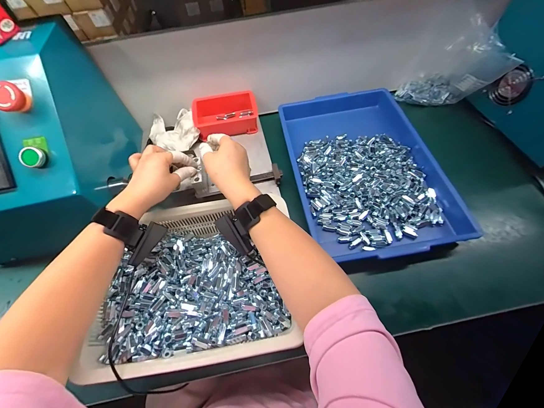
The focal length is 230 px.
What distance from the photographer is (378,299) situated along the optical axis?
0.420 m

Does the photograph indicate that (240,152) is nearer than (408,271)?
Yes

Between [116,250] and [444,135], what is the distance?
0.787m

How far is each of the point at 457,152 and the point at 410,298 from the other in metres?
0.426

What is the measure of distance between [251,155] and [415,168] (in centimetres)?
36.2

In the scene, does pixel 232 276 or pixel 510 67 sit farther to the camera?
pixel 510 67

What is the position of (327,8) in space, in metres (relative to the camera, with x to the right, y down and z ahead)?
(0.113, -0.397, 0.476)

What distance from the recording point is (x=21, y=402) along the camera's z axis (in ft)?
0.724

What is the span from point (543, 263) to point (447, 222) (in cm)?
17.8

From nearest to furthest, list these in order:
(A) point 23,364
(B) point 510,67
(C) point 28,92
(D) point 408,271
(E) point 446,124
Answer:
(A) point 23,364 < (C) point 28,92 < (D) point 408,271 < (B) point 510,67 < (E) point 446,124

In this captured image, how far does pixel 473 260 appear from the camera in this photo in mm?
564

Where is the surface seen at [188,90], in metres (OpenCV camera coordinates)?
(-0.200, -0.271, 0.558)

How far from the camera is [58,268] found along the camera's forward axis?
0.928ft

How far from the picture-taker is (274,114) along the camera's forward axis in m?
0.633

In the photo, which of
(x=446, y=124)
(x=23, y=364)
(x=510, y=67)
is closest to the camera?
(x=23, y=364)

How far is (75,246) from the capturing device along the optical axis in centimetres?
29.8

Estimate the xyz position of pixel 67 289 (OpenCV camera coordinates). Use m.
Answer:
(-0.246, 0.103, 0.282)

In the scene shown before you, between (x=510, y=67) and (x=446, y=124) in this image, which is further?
(x=446, y=124)

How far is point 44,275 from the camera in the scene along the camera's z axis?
27.7 cm

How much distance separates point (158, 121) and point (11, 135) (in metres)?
0.296

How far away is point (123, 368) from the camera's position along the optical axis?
0.299 metres

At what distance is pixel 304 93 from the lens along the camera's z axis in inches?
25.38

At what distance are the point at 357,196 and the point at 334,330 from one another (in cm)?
29.0
